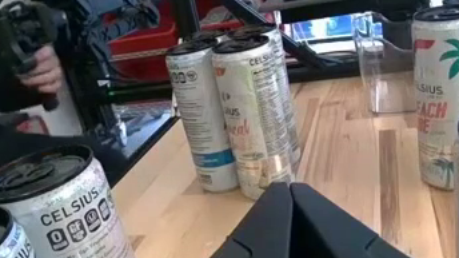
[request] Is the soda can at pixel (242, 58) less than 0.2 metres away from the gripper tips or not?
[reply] no
